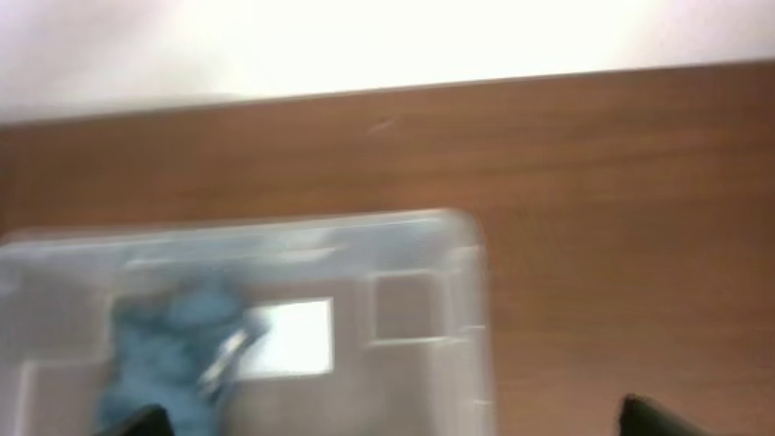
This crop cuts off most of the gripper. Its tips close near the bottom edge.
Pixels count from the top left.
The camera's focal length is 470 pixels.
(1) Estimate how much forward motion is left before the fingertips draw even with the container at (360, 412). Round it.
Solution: Approx. 0.28 meters.
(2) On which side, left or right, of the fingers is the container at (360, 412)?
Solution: Looks like left.
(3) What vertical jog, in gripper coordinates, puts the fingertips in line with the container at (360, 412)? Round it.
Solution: Go 0.25 meters down.
